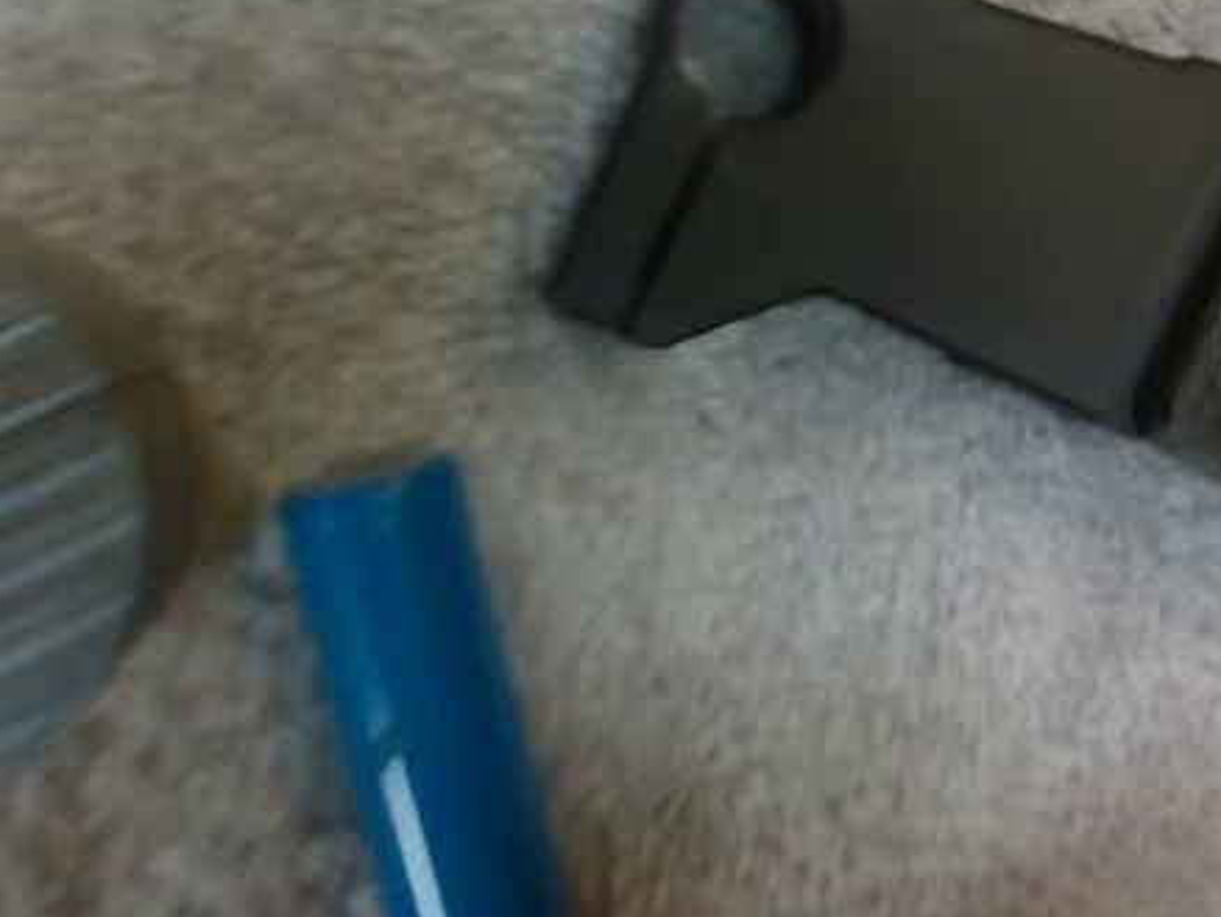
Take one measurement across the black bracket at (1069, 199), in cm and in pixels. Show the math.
Physical span ≈ 3.2 cm
Opposite edges: (1019, 382), (1113, 44)
Span in the image = sqrt((1113 - 1019)^2 + (382 - 44)^2) = 351 px
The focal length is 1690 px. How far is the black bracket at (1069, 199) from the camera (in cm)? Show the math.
Depth = focal length * physical span / span in the image = 1690 * 3.2 / 351 = 15.4 cm
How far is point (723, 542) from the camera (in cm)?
17.5
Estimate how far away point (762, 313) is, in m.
0.17
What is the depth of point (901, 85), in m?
0.16
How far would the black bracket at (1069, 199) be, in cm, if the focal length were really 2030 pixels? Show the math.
Depth = focal length * physical span / span in the image = 2030 * 3.2 / 351 = 18.5 cm
